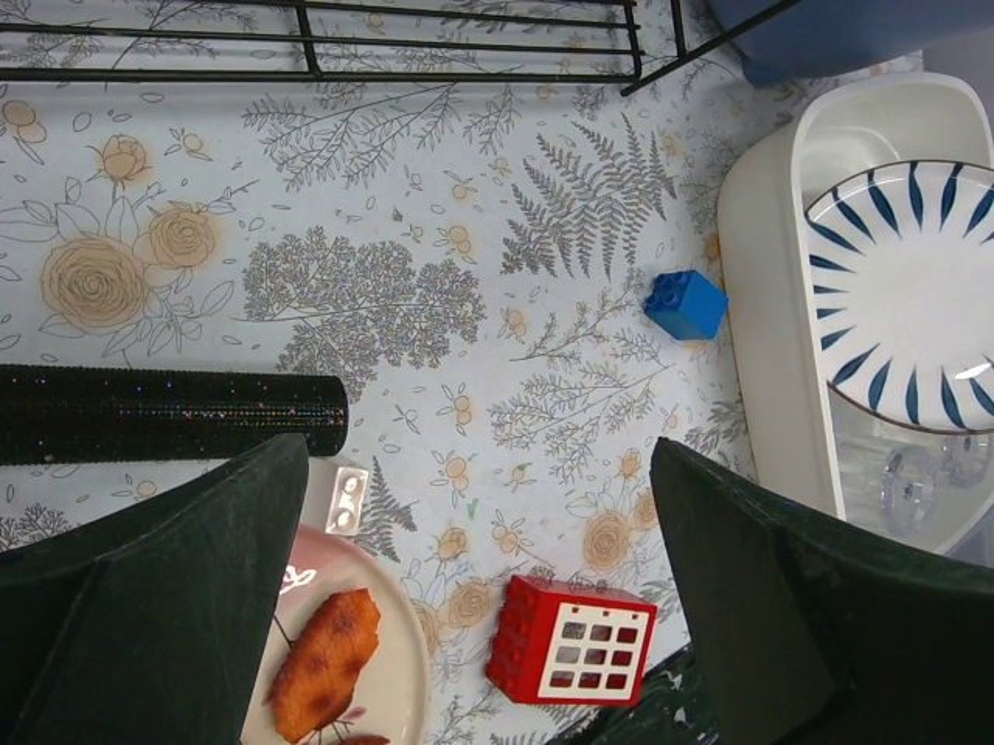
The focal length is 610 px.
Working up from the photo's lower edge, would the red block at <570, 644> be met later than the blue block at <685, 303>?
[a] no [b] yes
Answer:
a
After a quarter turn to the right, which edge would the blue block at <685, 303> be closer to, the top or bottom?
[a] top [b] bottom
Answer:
b
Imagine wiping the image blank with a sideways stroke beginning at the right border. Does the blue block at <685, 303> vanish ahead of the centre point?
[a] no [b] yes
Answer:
b
